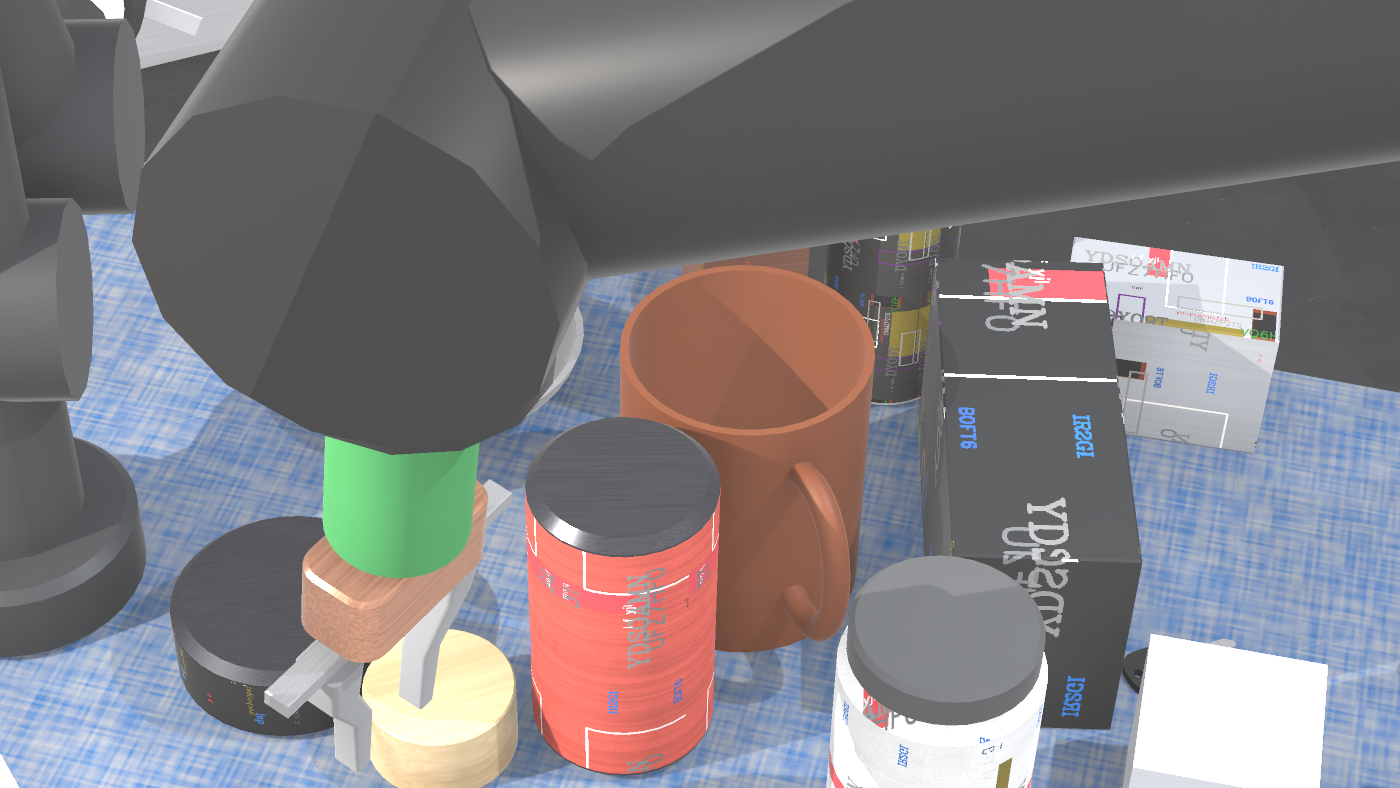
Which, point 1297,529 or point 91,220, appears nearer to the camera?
point 1297,529

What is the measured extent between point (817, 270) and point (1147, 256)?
1.463 m

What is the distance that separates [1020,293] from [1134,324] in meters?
0.061

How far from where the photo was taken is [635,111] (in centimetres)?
56.9

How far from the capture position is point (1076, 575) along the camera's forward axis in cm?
92.2

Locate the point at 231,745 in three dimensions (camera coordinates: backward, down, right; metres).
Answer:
(-0.965, 0.127, -0.170)

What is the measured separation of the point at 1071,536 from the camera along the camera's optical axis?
3.033 ft

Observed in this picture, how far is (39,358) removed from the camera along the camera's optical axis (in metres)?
0.905

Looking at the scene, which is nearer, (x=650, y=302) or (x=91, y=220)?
(x=650, y=302)

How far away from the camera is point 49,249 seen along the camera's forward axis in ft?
2.959

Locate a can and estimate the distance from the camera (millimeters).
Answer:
(622,593), 888 millimeters

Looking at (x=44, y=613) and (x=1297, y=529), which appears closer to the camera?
(x=44, y=613)

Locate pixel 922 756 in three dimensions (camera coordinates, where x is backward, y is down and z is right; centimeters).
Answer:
(-84.2, 11.5, 7.0)

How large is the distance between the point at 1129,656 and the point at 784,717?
133 millimetres

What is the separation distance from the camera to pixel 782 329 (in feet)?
3.304

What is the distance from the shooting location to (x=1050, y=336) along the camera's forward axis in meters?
1.001

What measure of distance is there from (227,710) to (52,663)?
0.258 feet

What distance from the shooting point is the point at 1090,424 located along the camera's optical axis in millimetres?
966

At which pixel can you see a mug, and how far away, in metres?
(771,478), 0.941 metres
